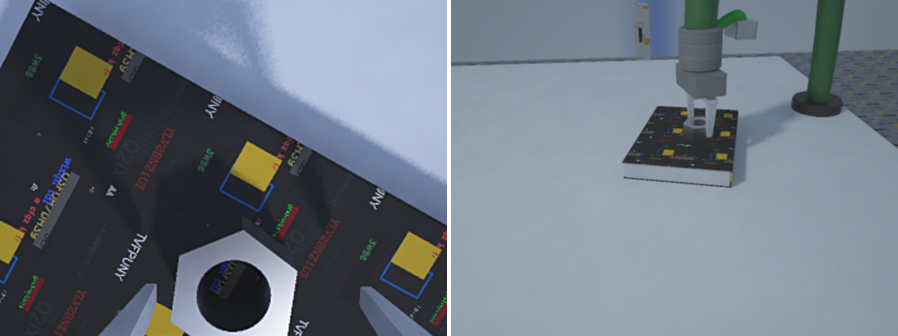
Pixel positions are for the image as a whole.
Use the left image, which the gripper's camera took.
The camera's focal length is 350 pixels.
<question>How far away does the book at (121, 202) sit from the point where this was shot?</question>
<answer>13.3 cm.</answer>
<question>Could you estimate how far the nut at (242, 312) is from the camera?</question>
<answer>12.9 cm.</answer>
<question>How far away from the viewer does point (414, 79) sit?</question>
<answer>15.0 cm.</answer>
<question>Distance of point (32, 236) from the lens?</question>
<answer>13.5 cm.</answer>
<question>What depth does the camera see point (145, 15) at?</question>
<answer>14.7 cm.</answer>
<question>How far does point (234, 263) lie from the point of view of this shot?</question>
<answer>13.7 cm.</answer>
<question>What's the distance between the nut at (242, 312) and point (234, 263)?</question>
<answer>1.7 cm.</answer>
